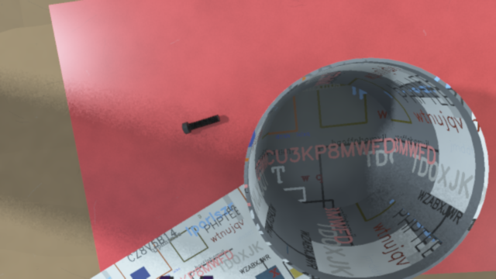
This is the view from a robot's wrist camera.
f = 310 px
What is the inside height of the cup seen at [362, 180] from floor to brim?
7 centimetres

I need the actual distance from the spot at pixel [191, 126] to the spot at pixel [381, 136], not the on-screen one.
12 centimetres

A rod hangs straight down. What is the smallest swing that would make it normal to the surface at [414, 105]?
84 degrees

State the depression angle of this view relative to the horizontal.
80 degrees

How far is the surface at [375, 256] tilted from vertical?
3 degrees

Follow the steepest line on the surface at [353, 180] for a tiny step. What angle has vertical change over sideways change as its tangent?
0 degrees

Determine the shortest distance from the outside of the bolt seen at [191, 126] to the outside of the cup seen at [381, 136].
3 centimetres

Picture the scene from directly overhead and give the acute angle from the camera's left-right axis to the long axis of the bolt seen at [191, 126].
17 degrees

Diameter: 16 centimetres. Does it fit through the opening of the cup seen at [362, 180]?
no

